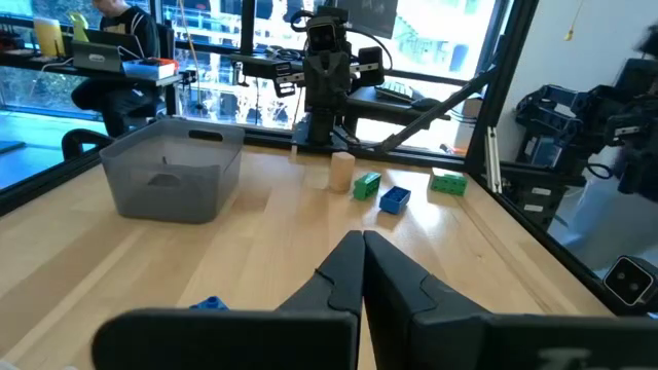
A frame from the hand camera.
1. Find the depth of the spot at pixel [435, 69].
Approximately 3.656 m
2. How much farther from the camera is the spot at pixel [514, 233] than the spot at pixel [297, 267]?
Approximately 0.139 m
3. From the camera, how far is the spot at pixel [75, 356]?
Approximately 0.265 m
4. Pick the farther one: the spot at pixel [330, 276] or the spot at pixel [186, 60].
The spot at pixel [186, 60]
